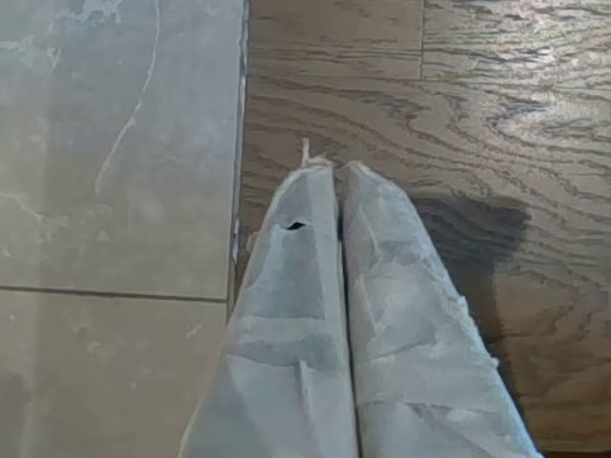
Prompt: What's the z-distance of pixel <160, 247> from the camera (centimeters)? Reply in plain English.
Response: Pixel <160, 247> lies at roughly 60.0 cm from the camera.

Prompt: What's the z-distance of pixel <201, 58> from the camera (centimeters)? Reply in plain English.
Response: Pixel <201, 58> lies at roughly 60.1 cm from the camera.

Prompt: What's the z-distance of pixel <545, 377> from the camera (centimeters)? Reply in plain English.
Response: Pixel <545, 377> lies at roughly 61.0 cm from the camera.

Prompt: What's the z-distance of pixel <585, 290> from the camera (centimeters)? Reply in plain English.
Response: Pixel <585, 290> lies at roughly 61.0 cm from the camera.

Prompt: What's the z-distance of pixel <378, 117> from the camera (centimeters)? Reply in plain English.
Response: Pixel <378, 117> lies at roughly 60.6 cm from the camera.

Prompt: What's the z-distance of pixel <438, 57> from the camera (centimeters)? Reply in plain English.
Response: Pixel <438, 57> lies at roughly 60.6 cm from the camera.

